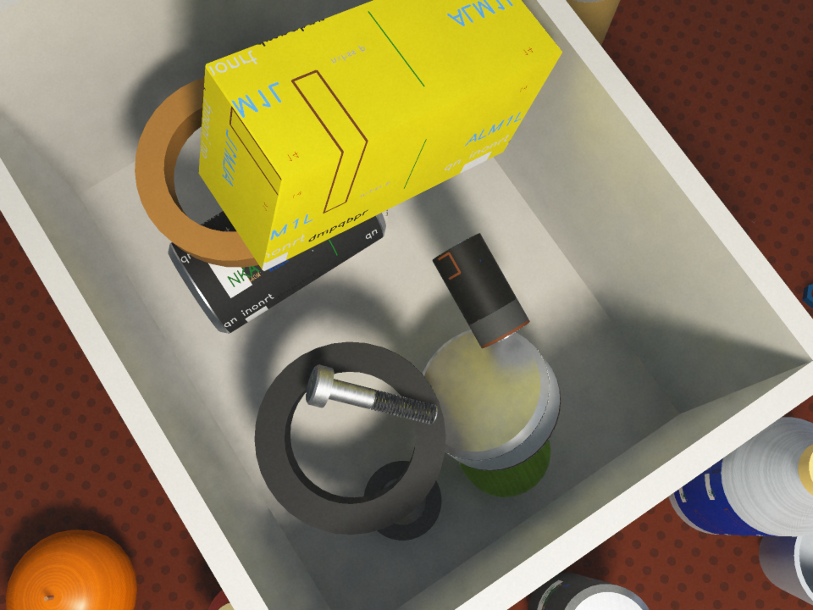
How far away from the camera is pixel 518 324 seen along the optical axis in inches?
21.16

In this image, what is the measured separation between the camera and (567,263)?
675 millimetres

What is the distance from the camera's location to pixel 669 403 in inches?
25.67

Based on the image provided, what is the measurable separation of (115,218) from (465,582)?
375 millimetres

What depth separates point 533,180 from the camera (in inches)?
25.37

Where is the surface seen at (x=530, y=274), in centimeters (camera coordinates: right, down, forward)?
(9.0, -2.2, 67.3)

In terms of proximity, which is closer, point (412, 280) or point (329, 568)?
point (329, 568)

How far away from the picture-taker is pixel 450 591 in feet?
1.633

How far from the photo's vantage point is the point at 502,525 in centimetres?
63.2

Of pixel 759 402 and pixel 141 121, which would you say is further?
pixel 141 121

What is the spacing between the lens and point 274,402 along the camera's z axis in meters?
0.536

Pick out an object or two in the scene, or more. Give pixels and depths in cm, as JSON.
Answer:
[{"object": "box", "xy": [364, 113], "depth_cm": 42.3}]

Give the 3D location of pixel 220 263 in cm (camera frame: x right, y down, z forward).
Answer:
(-10.6, -2.4, 52.6)

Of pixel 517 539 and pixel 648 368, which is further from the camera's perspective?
pixel 648 368

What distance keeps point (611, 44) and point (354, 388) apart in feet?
1.233

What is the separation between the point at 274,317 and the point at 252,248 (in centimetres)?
19.2

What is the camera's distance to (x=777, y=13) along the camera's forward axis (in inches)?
28.62

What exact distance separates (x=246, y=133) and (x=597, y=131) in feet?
0.663
